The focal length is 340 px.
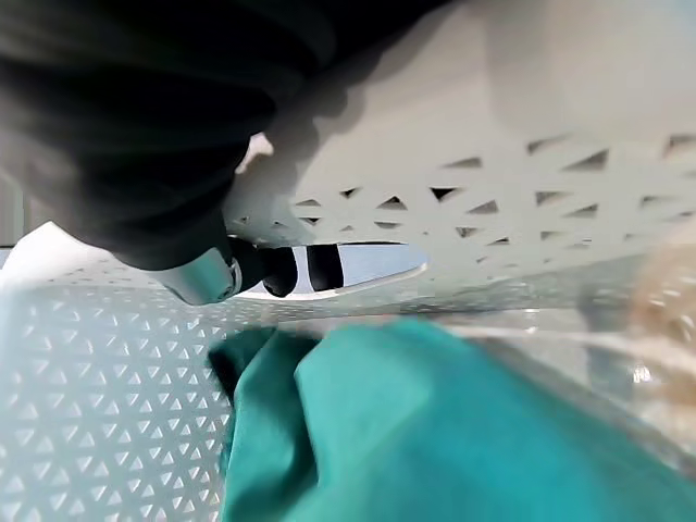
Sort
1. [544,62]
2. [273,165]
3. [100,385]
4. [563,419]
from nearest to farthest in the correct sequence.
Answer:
[544,62] → [273,165] → [563,419] → [100,385]

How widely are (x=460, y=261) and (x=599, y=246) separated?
0.111 feet

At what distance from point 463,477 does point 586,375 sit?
10.7cm

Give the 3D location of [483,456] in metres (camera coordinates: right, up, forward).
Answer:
(0.049, -0.058, 0.110)

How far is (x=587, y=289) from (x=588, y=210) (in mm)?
71

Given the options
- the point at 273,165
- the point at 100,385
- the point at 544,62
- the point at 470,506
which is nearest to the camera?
the point at 544,62

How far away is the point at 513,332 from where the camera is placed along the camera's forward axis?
17.6 cm

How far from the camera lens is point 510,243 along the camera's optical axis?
8.9 cm

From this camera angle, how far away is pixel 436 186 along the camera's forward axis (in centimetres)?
6.8

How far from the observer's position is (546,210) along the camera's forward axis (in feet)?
0.236

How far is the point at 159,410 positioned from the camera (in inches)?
8.22

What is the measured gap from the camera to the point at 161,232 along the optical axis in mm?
61

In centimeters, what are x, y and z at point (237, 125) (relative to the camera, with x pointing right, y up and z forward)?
(-1.3, 2.2, 5.0)

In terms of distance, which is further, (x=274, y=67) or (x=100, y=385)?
(x=100, y=385)

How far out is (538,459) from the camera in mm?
110

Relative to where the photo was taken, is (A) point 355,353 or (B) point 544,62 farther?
(A) point 355,353

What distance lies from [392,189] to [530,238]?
0.131 feet

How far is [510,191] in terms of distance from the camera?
6.7cm

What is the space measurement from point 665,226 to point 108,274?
203mm

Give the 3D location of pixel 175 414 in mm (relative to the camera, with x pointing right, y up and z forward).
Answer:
(-96, -86, 214)

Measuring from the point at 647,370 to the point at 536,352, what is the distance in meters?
0.045

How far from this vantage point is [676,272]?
0.310 ft
